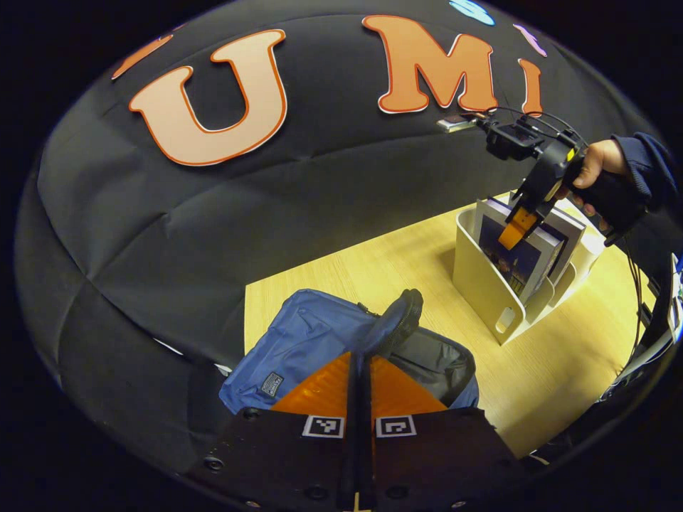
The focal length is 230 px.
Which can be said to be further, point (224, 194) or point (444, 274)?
point (444, 274)

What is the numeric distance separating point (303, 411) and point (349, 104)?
490mm

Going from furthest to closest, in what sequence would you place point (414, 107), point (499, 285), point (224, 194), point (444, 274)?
point (444, 274), point (224, 194), point (414, 107), point (499, 285)

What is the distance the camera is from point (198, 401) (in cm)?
42.2

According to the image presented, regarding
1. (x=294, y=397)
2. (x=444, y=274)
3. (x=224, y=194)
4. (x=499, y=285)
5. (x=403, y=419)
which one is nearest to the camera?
(x=403, y=419)

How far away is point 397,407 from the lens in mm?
75

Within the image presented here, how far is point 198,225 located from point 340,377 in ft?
1.729

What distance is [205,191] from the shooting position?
42.4 centimetres

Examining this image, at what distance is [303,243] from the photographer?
2.059ft

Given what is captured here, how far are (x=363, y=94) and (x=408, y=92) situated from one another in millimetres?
95

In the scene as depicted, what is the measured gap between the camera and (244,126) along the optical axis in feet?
1.112

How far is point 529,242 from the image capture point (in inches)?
9.68

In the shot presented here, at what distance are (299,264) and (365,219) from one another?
0.251 meters

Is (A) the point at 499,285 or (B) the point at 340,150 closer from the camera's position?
(A) the point at 499,285

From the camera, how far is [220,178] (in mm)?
415

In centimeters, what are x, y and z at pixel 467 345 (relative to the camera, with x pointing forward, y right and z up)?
(37.5, 25.4, -20.6)

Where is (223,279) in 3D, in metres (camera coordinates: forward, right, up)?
(0.613, -0.353, -0.079)

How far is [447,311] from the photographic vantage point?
1.496 ft

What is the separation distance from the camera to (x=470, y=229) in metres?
0.425

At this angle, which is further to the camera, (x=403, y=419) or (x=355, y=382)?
(x=355, y=382)

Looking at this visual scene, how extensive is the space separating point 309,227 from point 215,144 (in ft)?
1.097

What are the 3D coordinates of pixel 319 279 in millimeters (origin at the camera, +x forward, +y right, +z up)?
(636, -64, -74)

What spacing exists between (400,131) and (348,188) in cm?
19.9
